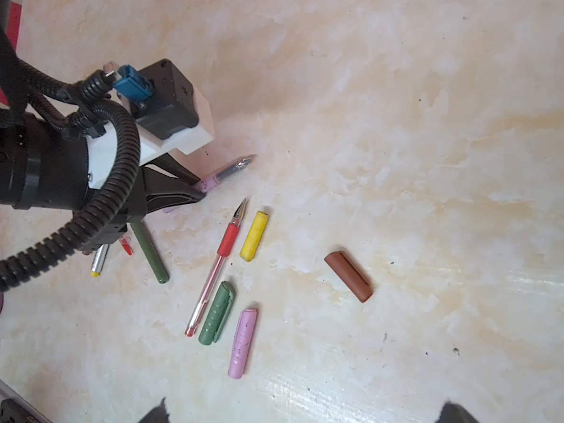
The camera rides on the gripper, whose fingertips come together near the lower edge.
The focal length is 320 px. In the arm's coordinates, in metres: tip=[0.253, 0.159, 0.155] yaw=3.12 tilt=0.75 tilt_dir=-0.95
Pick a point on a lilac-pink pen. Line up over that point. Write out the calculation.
Lilac-pink pen: pixel (212, 180)
Going straight down, the gripper lands at: (403, 340)
Gap right in the image ≈ -0.177 m
Gap up in the image ≈ 0.130 m
Image right, in the arm's axes = (cos(yaw), sin(yaw)) = (cos(3.12), sin(3.12)) = (-1.000, 0.022)
Image up, in the arm's axes = (-sin(yaw), cos(yaw)) = (-0.022, -1.000)
Move = gap right × image right + gap up × image up = -0.177 × (-1.000, 0.022) + 0.130 × (-0.022, -1.000) = (0.174, -0.134) m
New position = tip + move = (0.253, 0.159) + (0.174, -0.134) = (0.427, 0.025) m
Distance to move = √(0.174² + (-0.134)²) = 0.220 m
Already lined up (within 0.02 m)? 0.220 ≥ 0.02, so no
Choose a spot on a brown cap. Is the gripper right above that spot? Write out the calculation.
Brown cap: pixel (348, 275)
Going straight down, the gripper lands at: (403, 340)
Gap right in the image ≈ -0.035 m
Gap up in the image ≈ 0.042 m
Image right, in the arm's axes = (cos(yaw), sin(yaw)) = (cos(3.12), sin(3.12)) = (-1.000, 0.022)
Image up, in the arm's axes = (-sin(yaw), cos(yaw)) = (-0.022, -1.000)
Move = gap right × image right + gap up × image up = -0.035 × (-1.000, 0.022) + 0.042 × (-0.022, -1.000) = (0.034, -0.043) m
New position = tip + move = (0.253, 0.159) + (0.034, -0.043) = (0.287, 0.116) m
Distance to move = √(0.034² + (-0.043)²) = 0.055 m
Lined up (within 0.02 m)? 0.055 ≥ 0.02, so no
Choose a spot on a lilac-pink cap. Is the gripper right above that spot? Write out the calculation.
Lilac-pink cap: pixel (242, 343)
Going straight down, the gripper lands at: (403, 340)
Gap right in the image ≈ -0.134 m
Gap up in the image ≈ -0.012 m
Image right, in the arm's axes = (cos(yaw), sin(yaw)) = (cos(3.12), sin(3.12)) = (-1.000, 0.022)
Image up, in the arm's axes = (-sin(yaw), cos(yaw)) = (-0.022, -1.000)
Move = gap right × image right + gap up × image up = -0.134 × (-1.000, 0.022) + (-0.012) × (-0.022, -1.000) = (0.134, 0.009) m
New position = tip + move = (0.253, 0.159) + (0.134, 0.009) = (0.387, 0.168) m
Distance to move = √(0.134² + 0.009²) = 0.134 m
Lined up (within 0.02 m)? 0.134 ≥ 0.02, so no
